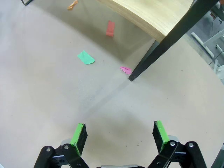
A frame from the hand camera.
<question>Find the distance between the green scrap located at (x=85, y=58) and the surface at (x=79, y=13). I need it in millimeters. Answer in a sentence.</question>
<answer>The distance of the green scrap located at (x=85, y=58) from the surface at (x=79, y=13) is about 134 mm.</answer>
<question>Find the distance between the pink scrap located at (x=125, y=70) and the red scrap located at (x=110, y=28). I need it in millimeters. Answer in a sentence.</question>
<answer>The distance of the pink scrap located at (x=125, y=70) from the red scrap located at (x=110, y=28) is about 112 mm.</answer>
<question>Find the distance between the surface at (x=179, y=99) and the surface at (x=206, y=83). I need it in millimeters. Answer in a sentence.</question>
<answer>The distance of the surface at (x=179, y=99) from the surface at (x=206, y=83) is about 118 mm.</answer>
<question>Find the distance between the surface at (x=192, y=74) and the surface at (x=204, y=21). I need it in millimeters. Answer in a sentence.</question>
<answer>The distance of the surface at (x=192, y=74) from the surface at (x=204, y=21) is about 2054 mm.</answer>
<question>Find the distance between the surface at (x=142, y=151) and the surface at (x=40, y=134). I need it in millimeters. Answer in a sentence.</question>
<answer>The distance of the surface at (x=142, y=151) from the surface at (x=40, y=134) is about 227 mm.</answer>
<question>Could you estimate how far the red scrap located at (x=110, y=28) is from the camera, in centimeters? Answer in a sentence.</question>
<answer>In camera coordinates, the red scrap located at (x=110, y=28) has a depth of 28.7 cm.</answer>
